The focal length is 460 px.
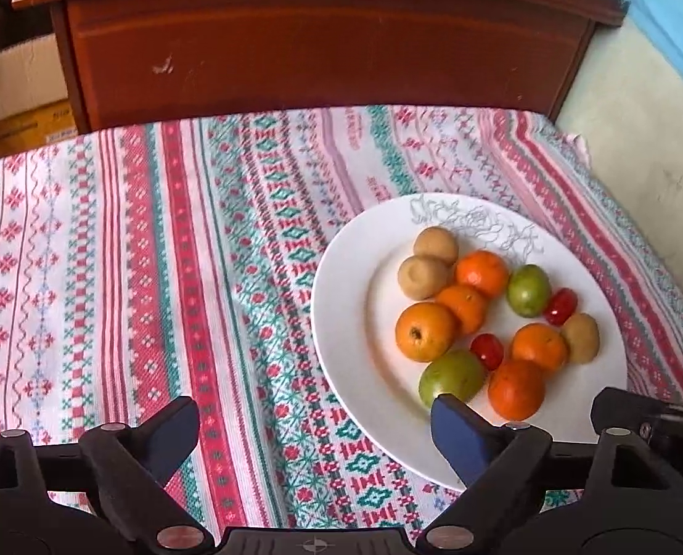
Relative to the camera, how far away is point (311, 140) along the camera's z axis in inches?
13.66

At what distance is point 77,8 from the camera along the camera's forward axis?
0.224 meters

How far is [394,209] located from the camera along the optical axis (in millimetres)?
303

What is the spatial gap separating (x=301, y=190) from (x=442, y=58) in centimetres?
16.8

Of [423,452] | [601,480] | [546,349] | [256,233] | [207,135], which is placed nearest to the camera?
[601,480]

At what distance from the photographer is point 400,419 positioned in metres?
0.218

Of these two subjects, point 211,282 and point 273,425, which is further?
point 211,282

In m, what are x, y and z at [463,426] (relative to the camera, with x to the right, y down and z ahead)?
(0.034, 0.040, 0.118)

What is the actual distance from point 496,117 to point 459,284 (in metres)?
0.220

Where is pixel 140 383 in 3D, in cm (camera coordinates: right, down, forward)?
(-10.4, 5.5, 21.9)

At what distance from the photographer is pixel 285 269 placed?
272 millimetres

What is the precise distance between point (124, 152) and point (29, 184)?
3.05 inches

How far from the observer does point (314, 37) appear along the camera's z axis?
30.0 cm

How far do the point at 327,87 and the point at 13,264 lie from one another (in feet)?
0.867

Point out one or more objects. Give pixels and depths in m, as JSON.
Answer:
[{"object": "striped tablecloth", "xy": [100, 298], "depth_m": 0.246}, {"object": "white plate", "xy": [352, 311], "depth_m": 0.253}, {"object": "brown wooden cabinet", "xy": [315, 21], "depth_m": 0.289}]

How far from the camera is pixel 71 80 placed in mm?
269

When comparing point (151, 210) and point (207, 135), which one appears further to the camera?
point (207, 135)

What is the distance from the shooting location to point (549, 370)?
0.770 ft
